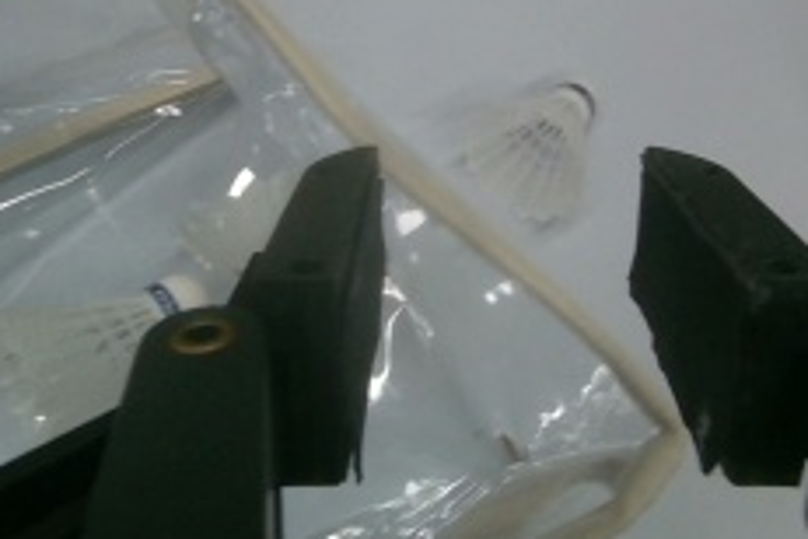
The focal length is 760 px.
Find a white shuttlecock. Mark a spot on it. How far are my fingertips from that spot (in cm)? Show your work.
Where the fingertips would meet: pixel (507, 208), depth ≈ 11.2 cm
White shuttlecock: pixel (526, 148), depth ≈ 39.6 cm
Ahead = object depth − fingertip depth = 39.6 − 11.2 = 28.4 cm
Right of the fingertips ≈ 3.7 cm
Down from the fingertips ≈ -1.4 cm
Straight-line distance = √(ahead² + right² + down²) = √(28.4² + 3.7² + (-1.4)²) = 28.7 cm
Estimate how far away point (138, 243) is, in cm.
33.1
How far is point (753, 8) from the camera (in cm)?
47.8
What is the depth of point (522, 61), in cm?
41.9
